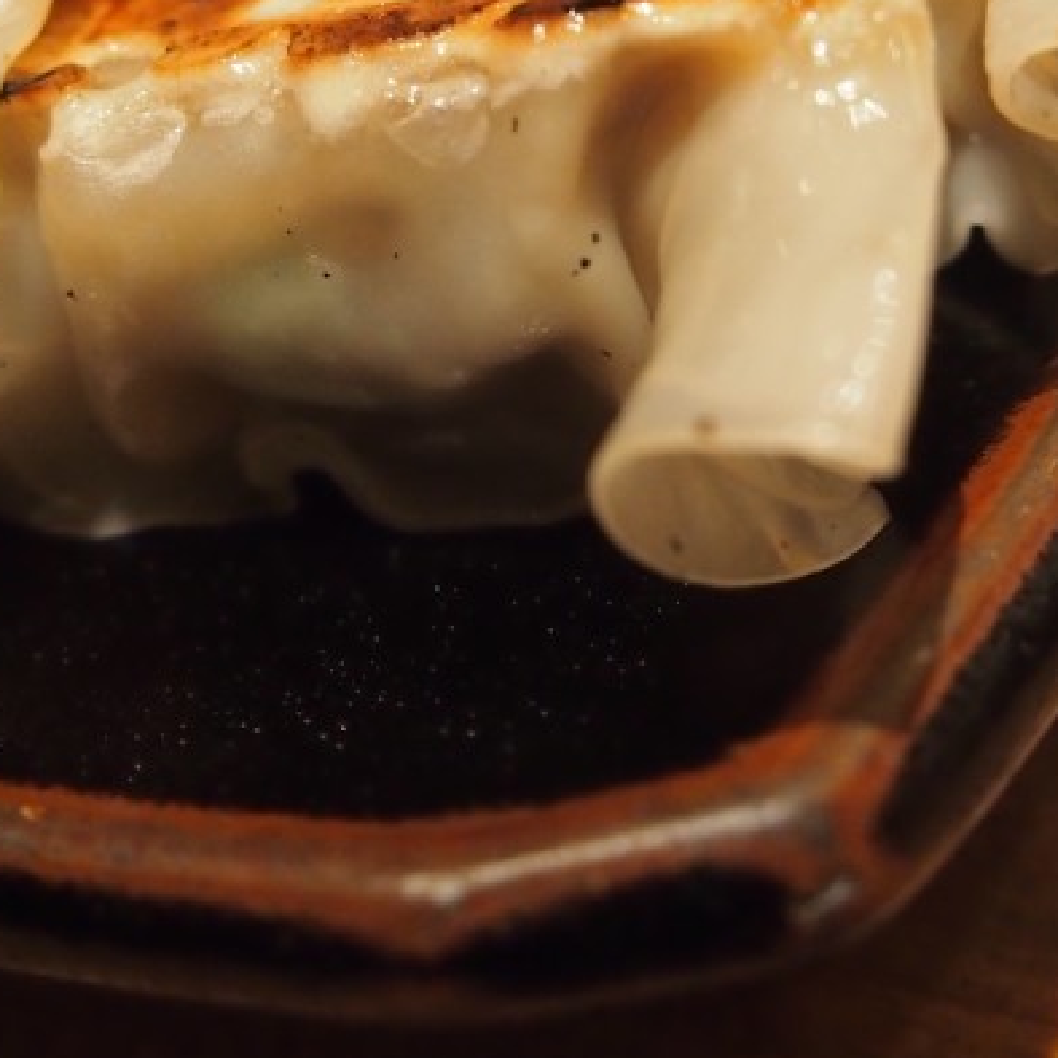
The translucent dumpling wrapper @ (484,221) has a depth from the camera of 25.2 centimetres.
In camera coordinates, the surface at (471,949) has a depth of 21.4 centimetres.
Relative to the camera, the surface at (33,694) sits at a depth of 25.3 centimetres.
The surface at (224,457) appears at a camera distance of 26.9 centimetres.
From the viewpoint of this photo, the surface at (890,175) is 23.3 centimetres away.
